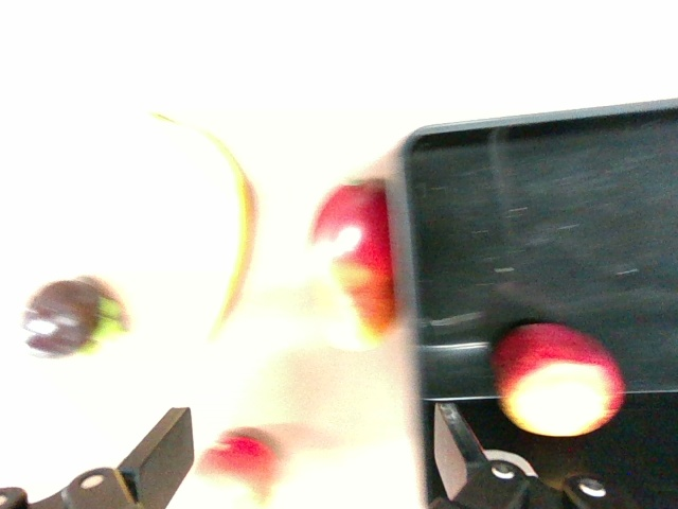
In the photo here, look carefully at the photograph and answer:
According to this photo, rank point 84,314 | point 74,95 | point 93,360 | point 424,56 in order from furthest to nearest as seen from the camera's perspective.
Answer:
point 93,360 → point 84,314 → point 74,95 → point 424,56

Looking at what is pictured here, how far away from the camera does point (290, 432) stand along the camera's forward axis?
37.7 cm

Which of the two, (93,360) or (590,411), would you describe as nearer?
(590,411)

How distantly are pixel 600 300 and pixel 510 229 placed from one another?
9.1 centimetres

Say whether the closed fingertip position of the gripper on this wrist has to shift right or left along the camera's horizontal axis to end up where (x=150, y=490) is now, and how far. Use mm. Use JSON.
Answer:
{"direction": "left", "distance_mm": 45}

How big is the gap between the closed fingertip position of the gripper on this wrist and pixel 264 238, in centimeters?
17.2

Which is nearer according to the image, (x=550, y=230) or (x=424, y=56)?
(x=424, y=56)

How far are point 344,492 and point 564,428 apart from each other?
8.99 inches

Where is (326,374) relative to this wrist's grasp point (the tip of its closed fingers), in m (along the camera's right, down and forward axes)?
(-0.003, 0.036, 0.186)

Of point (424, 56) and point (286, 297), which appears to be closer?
point (424, 56)

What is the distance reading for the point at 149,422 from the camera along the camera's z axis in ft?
1.27

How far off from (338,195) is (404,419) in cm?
21.7

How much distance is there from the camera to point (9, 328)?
1.189ft

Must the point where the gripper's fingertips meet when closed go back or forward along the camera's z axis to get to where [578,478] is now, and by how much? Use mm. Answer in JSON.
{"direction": "back", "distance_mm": 65}

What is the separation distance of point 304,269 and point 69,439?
12.25 inches

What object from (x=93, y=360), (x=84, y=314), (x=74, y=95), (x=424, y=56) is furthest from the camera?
(x=93, y=360)

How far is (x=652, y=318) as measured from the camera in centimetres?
30.7

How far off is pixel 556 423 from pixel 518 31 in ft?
0.81

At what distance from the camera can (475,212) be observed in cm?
29.0

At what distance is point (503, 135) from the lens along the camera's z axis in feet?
0.88

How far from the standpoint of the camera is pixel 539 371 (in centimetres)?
26.0

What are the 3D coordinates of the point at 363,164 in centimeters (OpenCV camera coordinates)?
(1.5, -6.5, 28.5)

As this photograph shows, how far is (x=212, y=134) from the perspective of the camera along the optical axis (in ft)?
0.94

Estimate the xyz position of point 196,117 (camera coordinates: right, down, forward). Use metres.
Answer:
(-0.101, -0.098, 0.282)

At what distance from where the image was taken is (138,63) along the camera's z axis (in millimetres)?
273

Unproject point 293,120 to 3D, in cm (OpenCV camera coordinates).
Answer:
(-3.3, -9.4, 27.8)

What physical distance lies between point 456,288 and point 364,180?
0.353 ft
